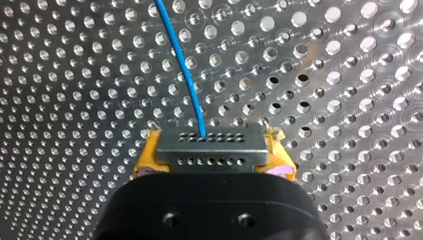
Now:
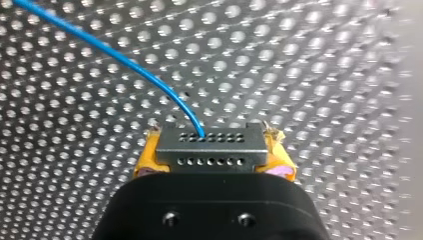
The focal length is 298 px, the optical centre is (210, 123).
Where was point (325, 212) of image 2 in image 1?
out of view
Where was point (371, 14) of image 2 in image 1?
out of view
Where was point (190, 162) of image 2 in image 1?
moved
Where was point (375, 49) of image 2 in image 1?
out of view
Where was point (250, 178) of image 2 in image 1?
on the gripper
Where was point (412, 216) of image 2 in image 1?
out of view
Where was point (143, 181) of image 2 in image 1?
on the gripper
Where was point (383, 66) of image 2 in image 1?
out of view
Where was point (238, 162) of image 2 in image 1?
moved
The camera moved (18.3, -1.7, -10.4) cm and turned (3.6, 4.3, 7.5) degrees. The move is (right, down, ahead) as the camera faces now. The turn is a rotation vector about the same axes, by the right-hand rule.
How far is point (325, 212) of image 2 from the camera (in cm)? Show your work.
Same point in image 1: out of view, so can't triangulate
Depth ≈ 30.6 cm
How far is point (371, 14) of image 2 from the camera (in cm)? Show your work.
Same point in image 1: out of view, so can't triangulate
Depth ≈ 22.3 cm
